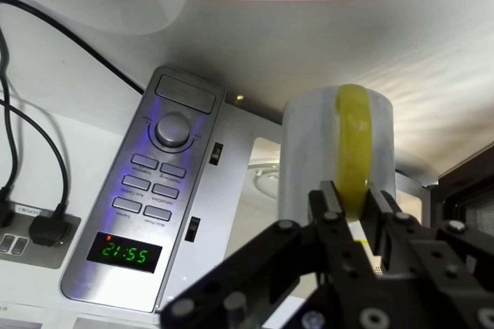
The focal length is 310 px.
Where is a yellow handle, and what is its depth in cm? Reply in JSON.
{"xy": [352, 102], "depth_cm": 16.2}
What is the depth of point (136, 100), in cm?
45.3
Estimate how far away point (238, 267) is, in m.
0.10
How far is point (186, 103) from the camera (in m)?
0.34
